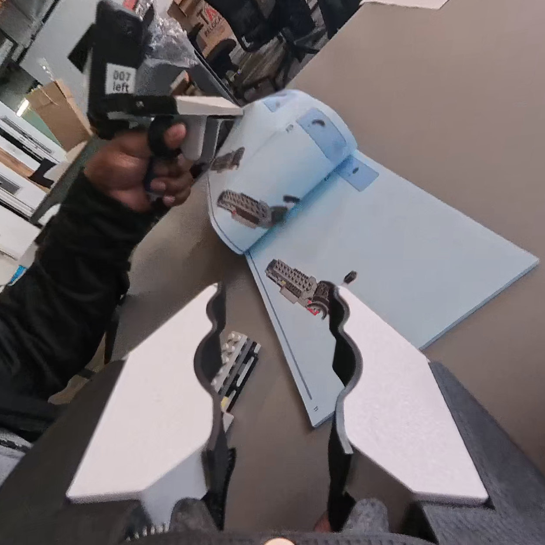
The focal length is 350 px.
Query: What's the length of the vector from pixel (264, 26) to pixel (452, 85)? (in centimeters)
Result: 324.6 cm
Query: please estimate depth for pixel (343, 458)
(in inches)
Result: 2.6 in
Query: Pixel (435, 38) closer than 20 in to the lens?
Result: yes
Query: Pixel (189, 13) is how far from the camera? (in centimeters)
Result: 472.0 cm
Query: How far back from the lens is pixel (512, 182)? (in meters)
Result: 0.180 m
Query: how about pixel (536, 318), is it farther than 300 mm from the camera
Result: no
